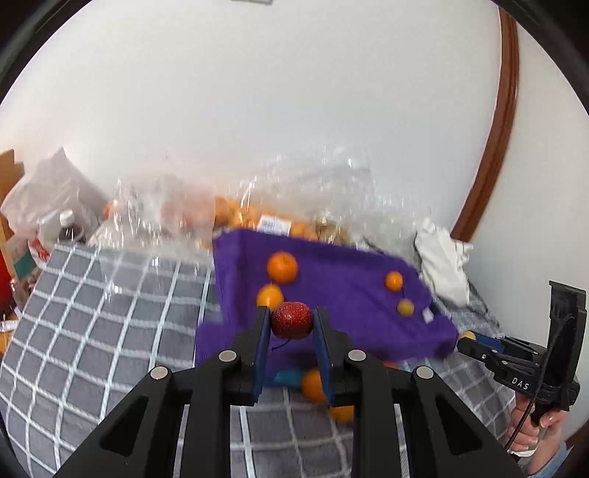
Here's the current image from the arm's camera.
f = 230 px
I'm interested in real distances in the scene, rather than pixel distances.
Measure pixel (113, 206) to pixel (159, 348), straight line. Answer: 21.7 cm
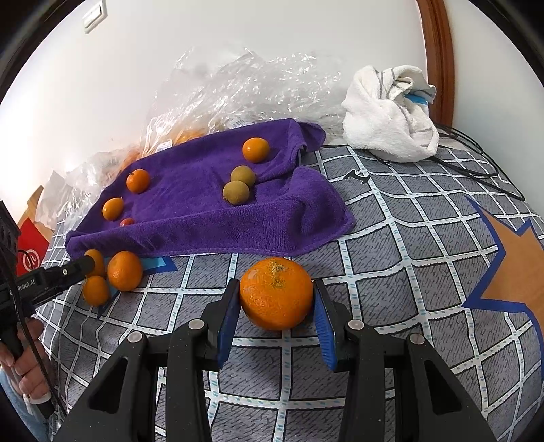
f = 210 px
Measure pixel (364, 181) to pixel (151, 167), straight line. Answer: 35.0 cm
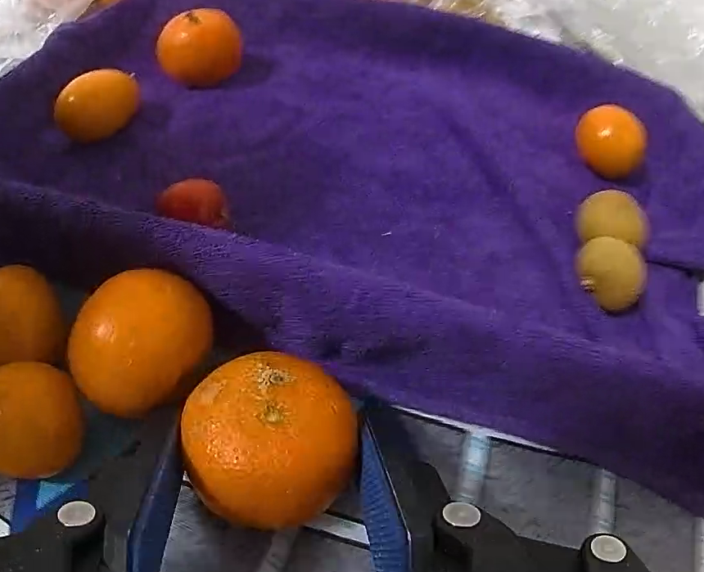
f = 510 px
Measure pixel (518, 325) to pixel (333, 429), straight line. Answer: 4.9 cm
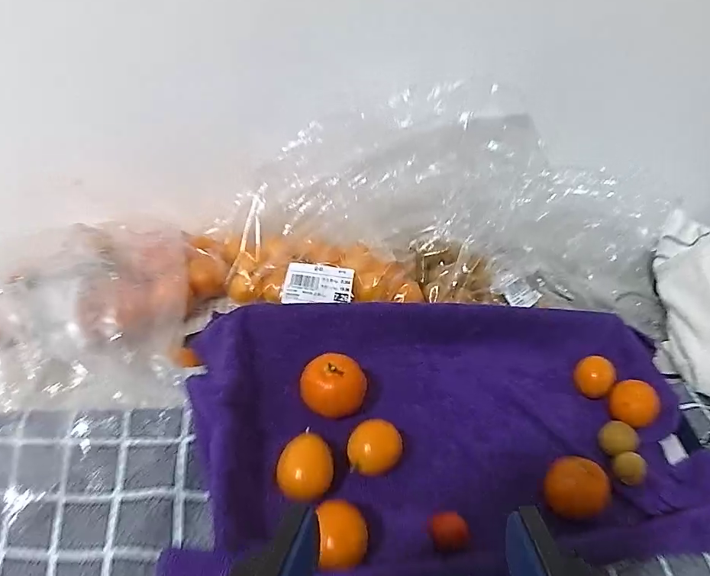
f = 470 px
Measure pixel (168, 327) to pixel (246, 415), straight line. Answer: 9.9 cm
